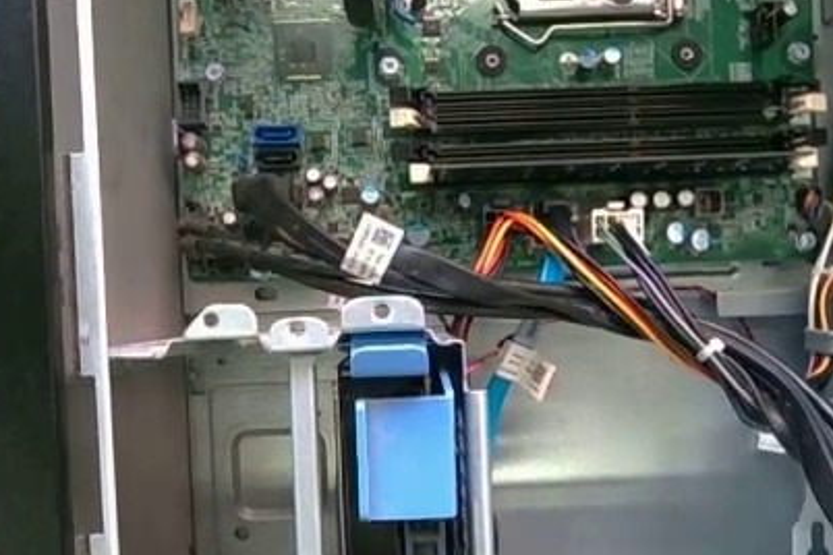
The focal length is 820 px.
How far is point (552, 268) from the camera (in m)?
0.279
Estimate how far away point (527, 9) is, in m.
0.309
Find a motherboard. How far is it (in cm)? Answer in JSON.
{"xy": [442, 27], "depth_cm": 31.2}
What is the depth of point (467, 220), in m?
0.312
